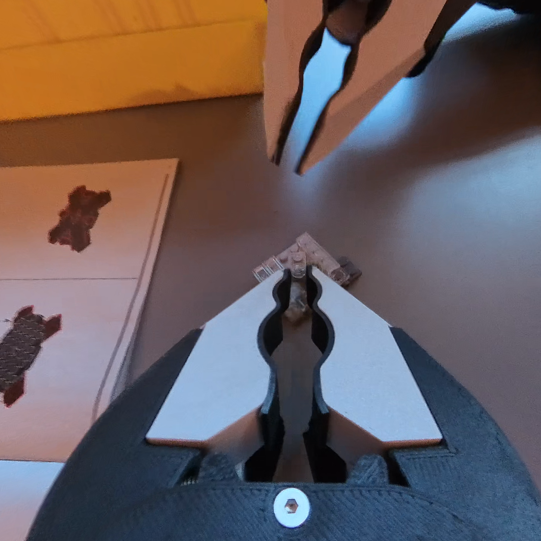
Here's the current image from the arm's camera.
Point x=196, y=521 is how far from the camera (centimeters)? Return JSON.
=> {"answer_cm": 4.6}
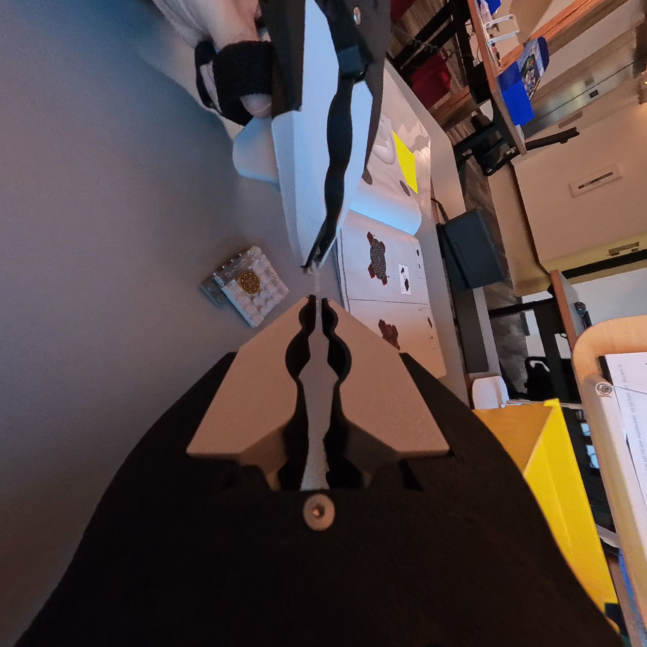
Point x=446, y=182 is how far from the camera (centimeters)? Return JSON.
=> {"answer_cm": 53.7}
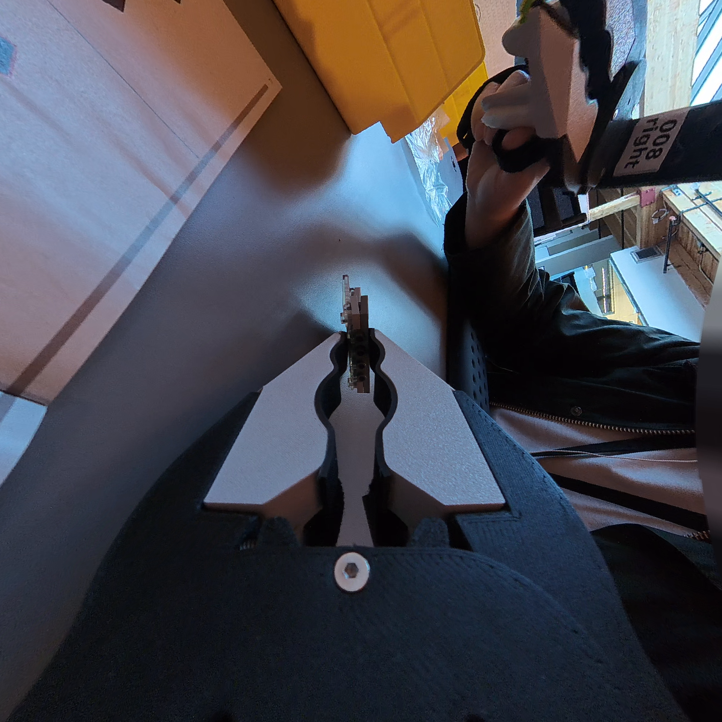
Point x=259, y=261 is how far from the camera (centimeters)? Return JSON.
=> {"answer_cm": 13.3}
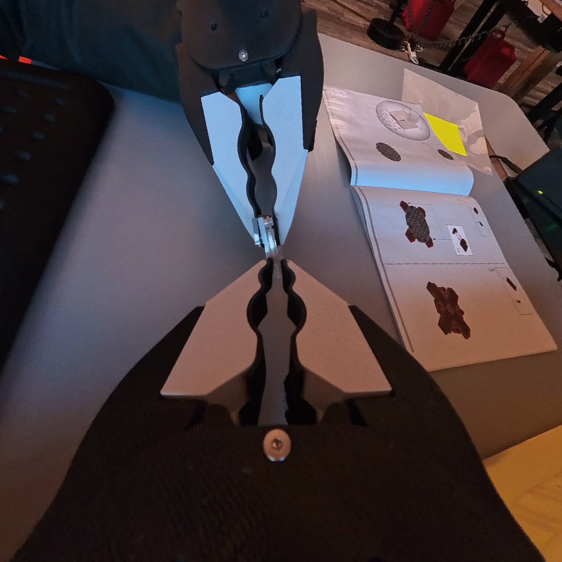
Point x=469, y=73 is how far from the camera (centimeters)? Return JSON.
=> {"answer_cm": 236.9}
